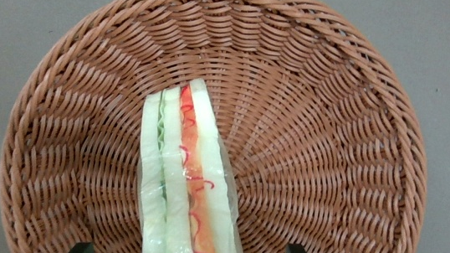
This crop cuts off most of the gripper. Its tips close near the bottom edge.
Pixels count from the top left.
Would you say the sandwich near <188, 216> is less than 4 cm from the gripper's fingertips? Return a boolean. true
